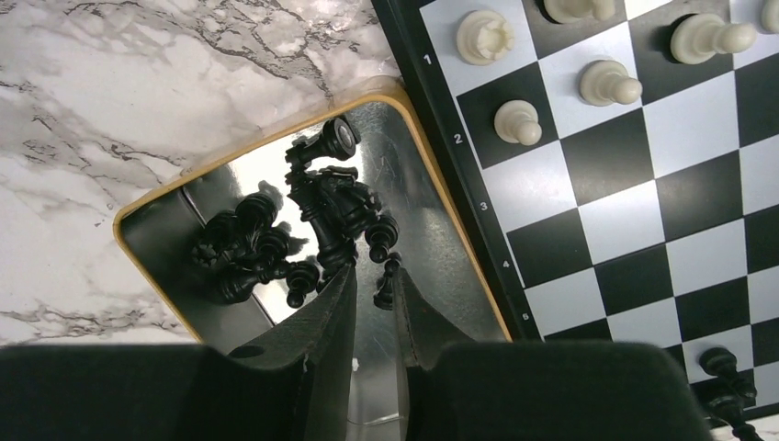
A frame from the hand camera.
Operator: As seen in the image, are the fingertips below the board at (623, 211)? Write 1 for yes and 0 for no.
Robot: 1
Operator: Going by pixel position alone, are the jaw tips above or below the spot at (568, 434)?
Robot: above
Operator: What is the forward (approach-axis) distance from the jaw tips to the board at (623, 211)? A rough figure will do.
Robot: about 3 centimetres
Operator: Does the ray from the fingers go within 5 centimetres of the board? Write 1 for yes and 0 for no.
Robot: 0
